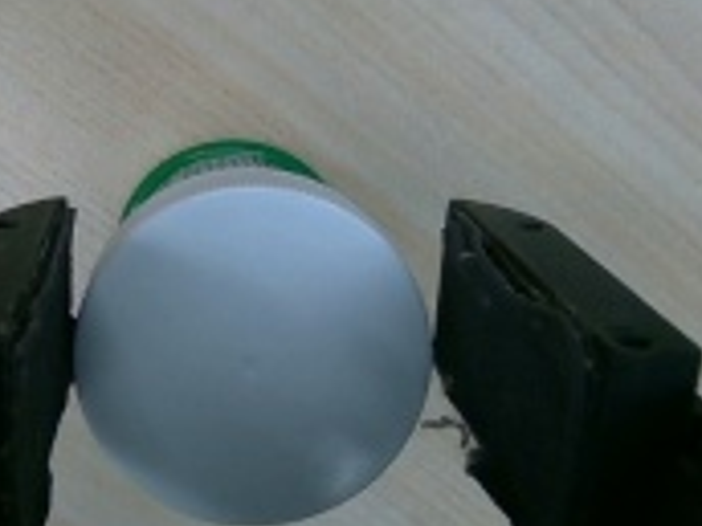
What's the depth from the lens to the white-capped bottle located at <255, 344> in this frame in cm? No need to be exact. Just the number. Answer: 8
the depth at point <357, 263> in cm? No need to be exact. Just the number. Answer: 8
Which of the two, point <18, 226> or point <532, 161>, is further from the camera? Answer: point <532, 161>
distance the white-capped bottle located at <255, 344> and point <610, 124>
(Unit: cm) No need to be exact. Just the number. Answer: 10
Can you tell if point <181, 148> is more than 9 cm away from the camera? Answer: yes
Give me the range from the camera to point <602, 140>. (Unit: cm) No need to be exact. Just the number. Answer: 16
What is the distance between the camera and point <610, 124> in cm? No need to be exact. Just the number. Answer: 16
